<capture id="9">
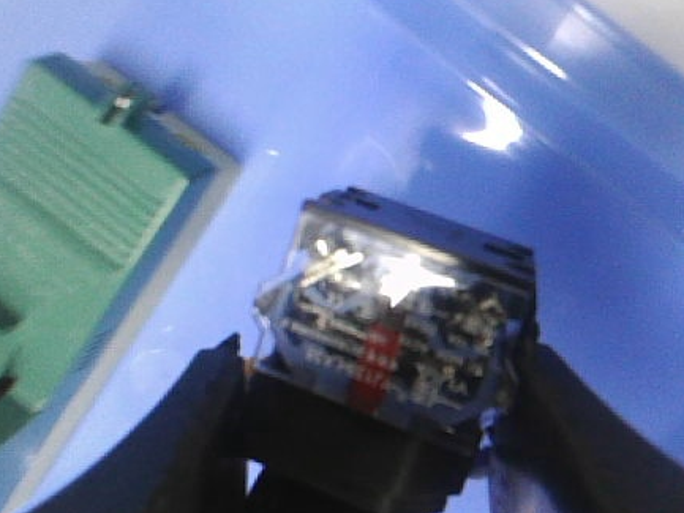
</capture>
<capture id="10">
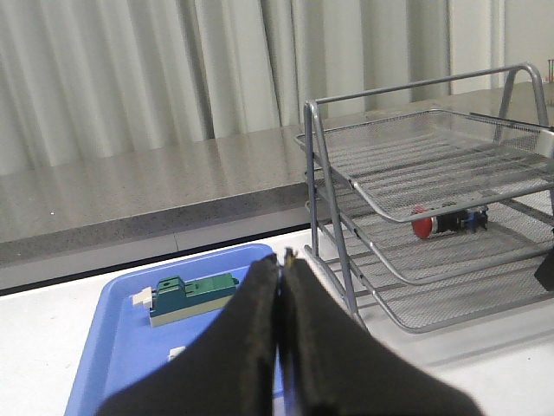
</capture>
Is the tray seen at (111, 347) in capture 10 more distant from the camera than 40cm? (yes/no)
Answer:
Yes
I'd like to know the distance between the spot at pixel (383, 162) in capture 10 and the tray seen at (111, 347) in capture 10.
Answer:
43.3cm or so.
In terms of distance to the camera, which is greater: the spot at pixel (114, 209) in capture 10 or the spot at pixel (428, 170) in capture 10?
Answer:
The spot at pixel (114, 209) in capture 10 is more distant.
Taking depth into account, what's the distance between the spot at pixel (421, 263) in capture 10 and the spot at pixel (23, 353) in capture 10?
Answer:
They're about 54.8cm apart.
